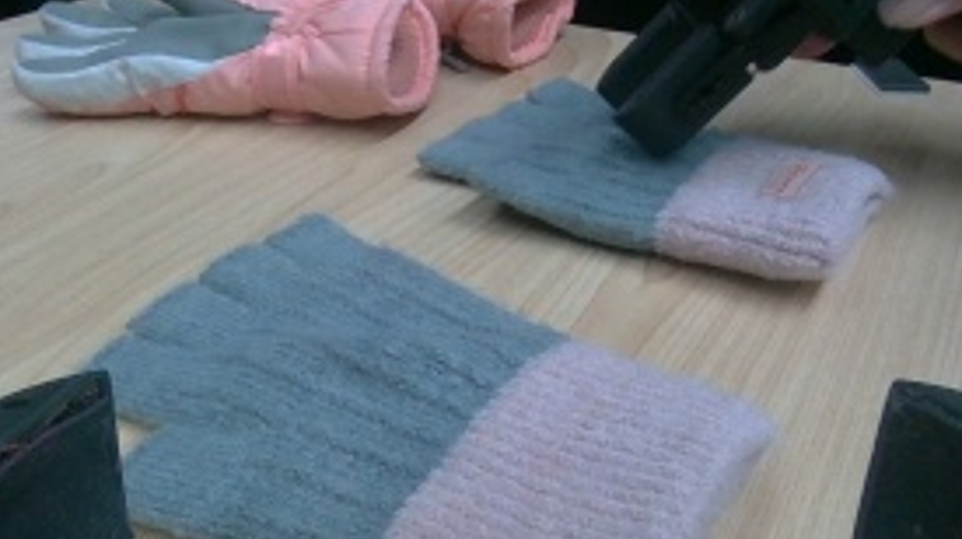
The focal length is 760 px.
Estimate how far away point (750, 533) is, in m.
0.158
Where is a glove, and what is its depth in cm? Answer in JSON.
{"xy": [757, 208], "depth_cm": 23.5}
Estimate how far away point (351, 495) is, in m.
0.156
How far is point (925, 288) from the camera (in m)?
0.227
